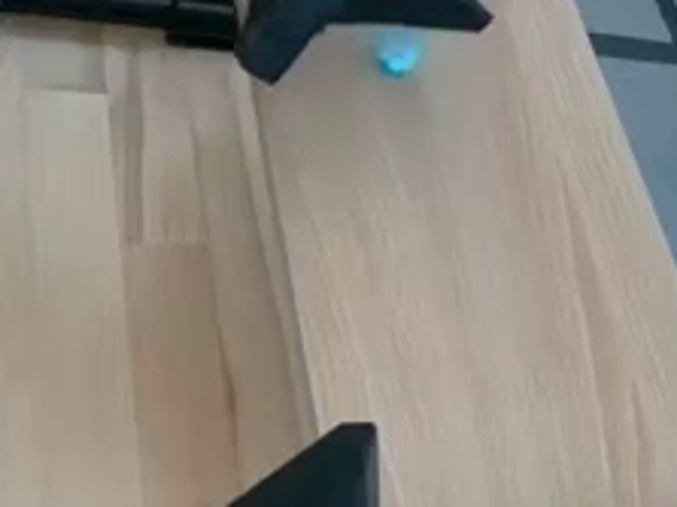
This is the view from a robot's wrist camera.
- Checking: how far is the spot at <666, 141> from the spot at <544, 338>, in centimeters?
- approx. 173.6 centimeters
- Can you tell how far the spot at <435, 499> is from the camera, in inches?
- approx. 14.3 inches
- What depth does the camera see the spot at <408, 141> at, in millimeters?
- approx. 465 millimeters
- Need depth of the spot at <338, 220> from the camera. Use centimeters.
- approx. 42.6 centimeters
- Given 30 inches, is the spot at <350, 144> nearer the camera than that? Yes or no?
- yes
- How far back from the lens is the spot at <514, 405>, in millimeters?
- approx. 398 millimeters
